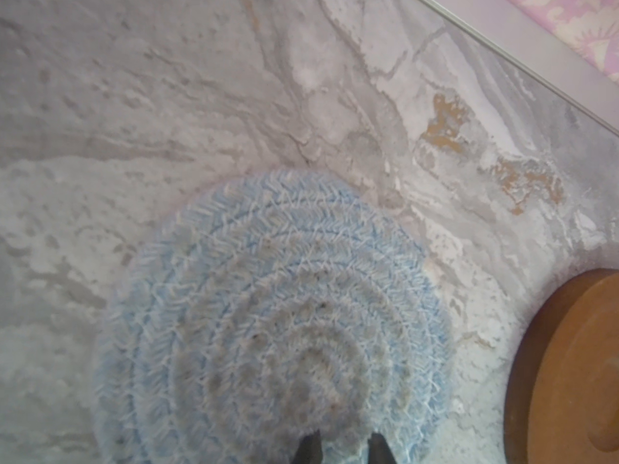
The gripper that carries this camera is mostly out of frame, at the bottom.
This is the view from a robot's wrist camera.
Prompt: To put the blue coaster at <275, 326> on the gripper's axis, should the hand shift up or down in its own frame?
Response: Up

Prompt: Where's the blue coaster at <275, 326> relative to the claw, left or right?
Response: Left

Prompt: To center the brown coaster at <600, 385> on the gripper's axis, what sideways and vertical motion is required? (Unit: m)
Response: Right by 0.113 m, down by 0.021 m

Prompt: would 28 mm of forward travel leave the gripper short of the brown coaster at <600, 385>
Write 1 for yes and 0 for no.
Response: 1

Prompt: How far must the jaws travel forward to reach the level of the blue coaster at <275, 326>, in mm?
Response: 14 mm

